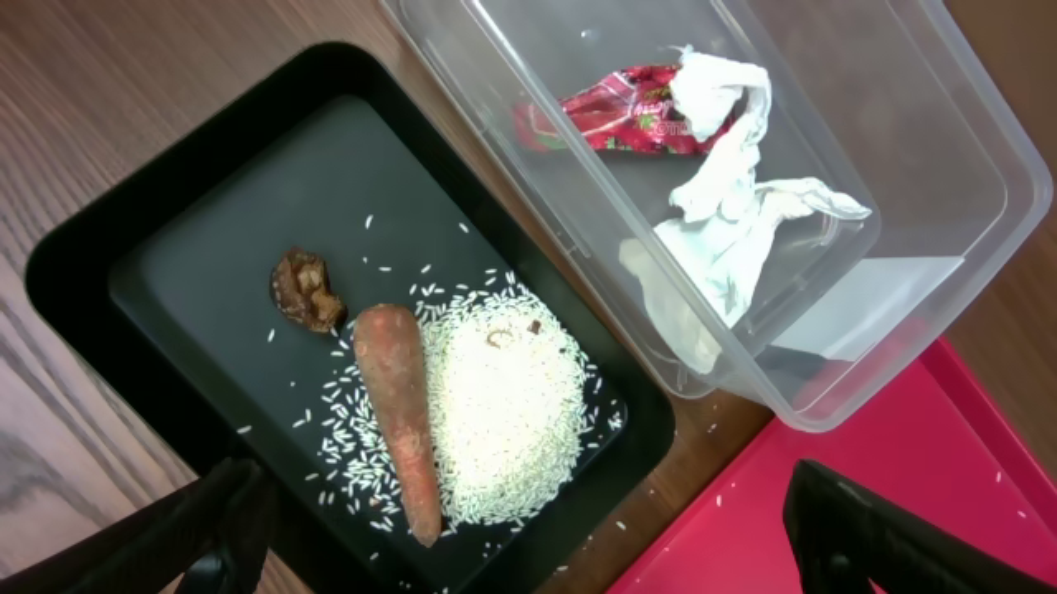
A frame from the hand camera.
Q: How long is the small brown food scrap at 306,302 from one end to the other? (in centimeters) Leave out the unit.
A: 4.1
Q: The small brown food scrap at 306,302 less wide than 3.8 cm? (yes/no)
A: yes
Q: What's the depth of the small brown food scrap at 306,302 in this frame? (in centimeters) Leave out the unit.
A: 26.1
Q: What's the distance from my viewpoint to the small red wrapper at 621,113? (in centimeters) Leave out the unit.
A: 30.7
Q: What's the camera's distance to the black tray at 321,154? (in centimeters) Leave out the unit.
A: 28.7
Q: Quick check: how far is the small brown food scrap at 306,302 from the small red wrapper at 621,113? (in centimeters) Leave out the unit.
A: 20.0
